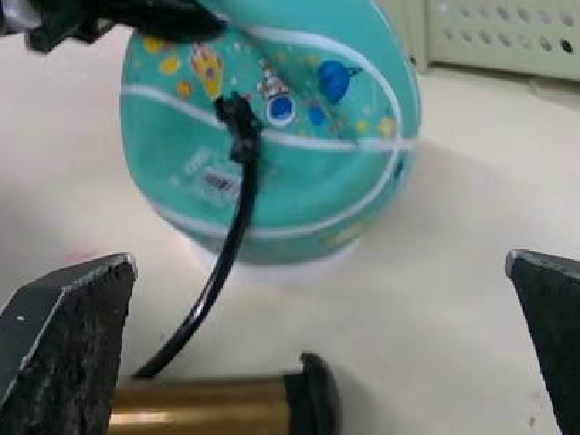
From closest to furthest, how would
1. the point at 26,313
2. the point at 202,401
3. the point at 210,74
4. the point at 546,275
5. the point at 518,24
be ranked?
the point at 26,313 < the point at 546,275 < the point at 202,401 < the point at 210,74 < the point at 518,24

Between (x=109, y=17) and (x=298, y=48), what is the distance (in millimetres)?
114

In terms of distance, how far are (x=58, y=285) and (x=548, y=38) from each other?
0.51 m

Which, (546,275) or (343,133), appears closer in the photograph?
(546,275)

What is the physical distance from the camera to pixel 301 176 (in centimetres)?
27.0

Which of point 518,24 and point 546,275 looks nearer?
point 546,275

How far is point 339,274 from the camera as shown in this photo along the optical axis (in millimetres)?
325

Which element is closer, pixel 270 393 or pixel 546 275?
pixel 546 275

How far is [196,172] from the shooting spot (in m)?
0.30

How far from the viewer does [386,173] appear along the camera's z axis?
270 millimetres

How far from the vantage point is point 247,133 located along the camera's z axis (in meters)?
0.28

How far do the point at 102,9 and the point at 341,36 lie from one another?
13.2 cm

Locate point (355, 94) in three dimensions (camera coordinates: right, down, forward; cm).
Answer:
(3.0, -5.7, 25.9)

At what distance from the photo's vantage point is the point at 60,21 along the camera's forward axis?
0.30 meters

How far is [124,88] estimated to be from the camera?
31.1cm

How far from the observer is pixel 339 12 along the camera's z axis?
0.877 feet

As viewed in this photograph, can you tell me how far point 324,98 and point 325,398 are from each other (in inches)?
5.35

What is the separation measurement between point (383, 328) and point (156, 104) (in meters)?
0.17

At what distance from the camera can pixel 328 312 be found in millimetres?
300

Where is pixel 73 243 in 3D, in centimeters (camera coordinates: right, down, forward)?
(-14.3, 1.7, 36.0)

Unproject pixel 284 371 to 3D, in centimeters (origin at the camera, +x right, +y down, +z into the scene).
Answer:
(-0.3, 7.6, 26.9)

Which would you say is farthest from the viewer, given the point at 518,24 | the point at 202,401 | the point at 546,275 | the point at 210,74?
the point at 518,24

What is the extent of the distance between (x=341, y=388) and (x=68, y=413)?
0.674 ft
